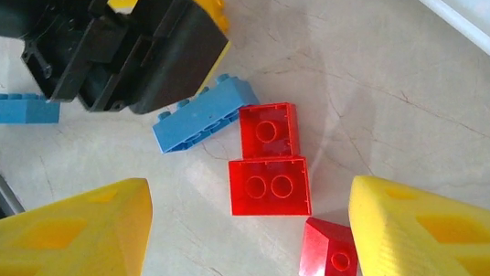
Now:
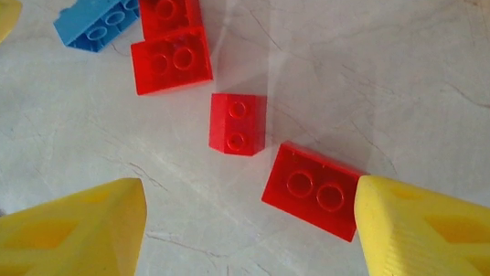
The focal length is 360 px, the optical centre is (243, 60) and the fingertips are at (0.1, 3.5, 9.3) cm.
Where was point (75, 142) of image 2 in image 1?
[158, 233]
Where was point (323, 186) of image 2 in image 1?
out of view
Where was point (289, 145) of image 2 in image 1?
out of view
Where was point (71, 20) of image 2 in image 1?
[171, 128]
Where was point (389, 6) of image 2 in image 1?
out of view
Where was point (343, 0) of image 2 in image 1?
[453, 145]
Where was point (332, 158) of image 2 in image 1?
out of view
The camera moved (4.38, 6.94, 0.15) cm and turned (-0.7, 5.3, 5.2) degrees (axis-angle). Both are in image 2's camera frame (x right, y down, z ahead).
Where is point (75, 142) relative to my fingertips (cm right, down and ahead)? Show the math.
Match in image 1: (158, 233)
Lens distortion: small
Corrected for the turn = (158, 233) rotated by (0.7, -5.3, -5.2) degrees = (139, 240)
Parallax in y = 240 - 142 = 98 px
Pixels from centre = 240 - 60 = 180 px
Depth = (focal length * move down - pixels from centre * move ahead) / parallax = (360 * 6.94 - 180 * 0.15) / 98 = (2498.4 - 27) / 98 = 2471.4 / 98 = 25.2 cm
Right of the camera = (x - centre x) * depth / focal length = (75 - 243) * 25.2 / 360 = -11.8 cm
Down from the camera = (y - centre y) * depth / focal length = (142 - 60) * 25.2 / 360 = 5.7 cm
From the fingertips = (right, down, depth) - fingertips = (-11.8, 5.7, 25.2) - (0.1, 3.5, 9.3) = (-11.9, 2.2, 15.9) cm
Between the fingers? no
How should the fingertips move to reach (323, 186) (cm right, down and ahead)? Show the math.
Match in image 1: out of view, so can't triangulate
Depth: about 17.8 cm
Right of the camera = (x - centre x) * depth / focal length = (323 - 243) * 17.8 / 360 = 4.0 cm
Down from the camera = (y - centre y) * depth / focal length = (186 - 60) * 17.8 / 360 = 6.2 cm
From the fingertips = (right, down, depth) - fingertips = (4.0, 6.2, 17.8) - (0.1, 3.5, 9.3) = (3.9, 2.7, 8.5) cm
Between the fingers? no
